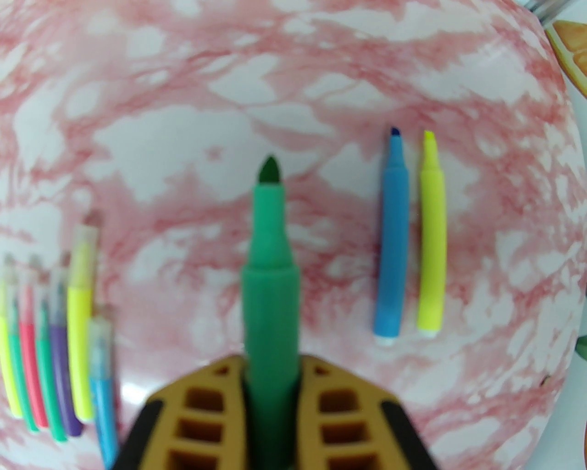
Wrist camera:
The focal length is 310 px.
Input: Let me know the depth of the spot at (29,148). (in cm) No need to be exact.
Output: 15 cm
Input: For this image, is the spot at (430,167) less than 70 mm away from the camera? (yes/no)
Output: no
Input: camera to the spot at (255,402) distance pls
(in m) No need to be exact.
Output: 0.07 m
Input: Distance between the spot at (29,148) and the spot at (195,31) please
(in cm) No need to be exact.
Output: 14 cm
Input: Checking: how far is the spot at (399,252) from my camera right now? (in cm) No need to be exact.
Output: 15 cm
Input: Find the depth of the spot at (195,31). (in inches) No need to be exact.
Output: 7 in
